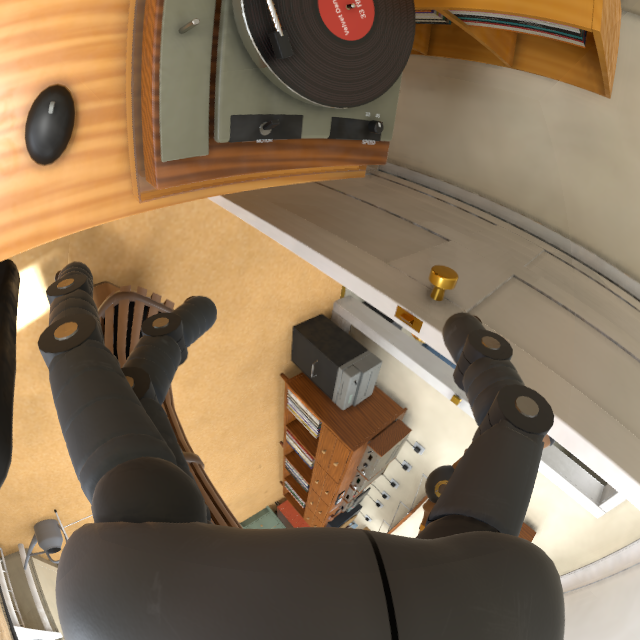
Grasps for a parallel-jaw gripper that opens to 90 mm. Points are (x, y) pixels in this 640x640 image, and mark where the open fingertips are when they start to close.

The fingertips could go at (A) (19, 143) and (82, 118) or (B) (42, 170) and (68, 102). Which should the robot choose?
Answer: A

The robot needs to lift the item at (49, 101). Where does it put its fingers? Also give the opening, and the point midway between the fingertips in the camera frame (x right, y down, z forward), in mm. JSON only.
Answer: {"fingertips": [[19, 125], [82, 126]], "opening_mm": 86, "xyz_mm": [-321, -232, 240]}

